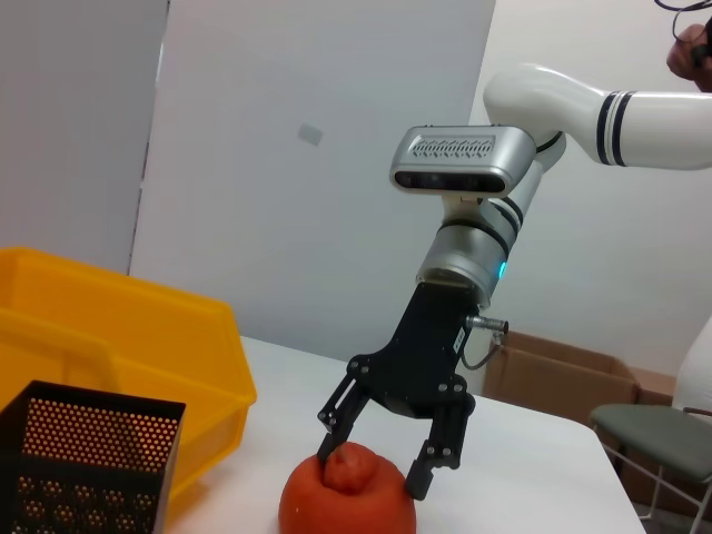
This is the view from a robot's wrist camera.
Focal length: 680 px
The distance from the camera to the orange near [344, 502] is 16 inches.
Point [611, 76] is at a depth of 101 inches.
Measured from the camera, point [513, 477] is 23 inches away.
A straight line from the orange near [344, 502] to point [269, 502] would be 4 inches long.
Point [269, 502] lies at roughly 18 inches from the camera.
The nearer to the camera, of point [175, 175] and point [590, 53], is point [175, 175].
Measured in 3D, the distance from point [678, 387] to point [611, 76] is 46 inches.
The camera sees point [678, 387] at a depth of 90 inches.
